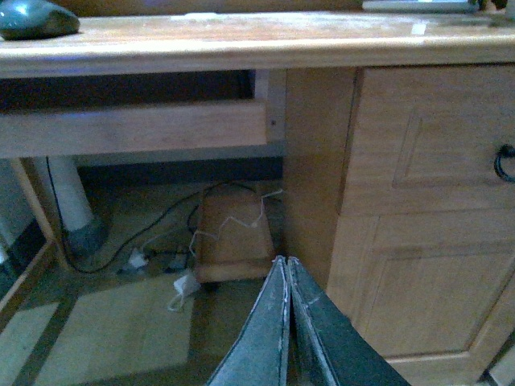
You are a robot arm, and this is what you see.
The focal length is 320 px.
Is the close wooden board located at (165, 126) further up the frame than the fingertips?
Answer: Yes
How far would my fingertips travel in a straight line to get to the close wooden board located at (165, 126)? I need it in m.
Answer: About 0.270m
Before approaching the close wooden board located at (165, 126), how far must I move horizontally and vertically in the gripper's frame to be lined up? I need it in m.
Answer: Left by 0.104m, down by 0.033m
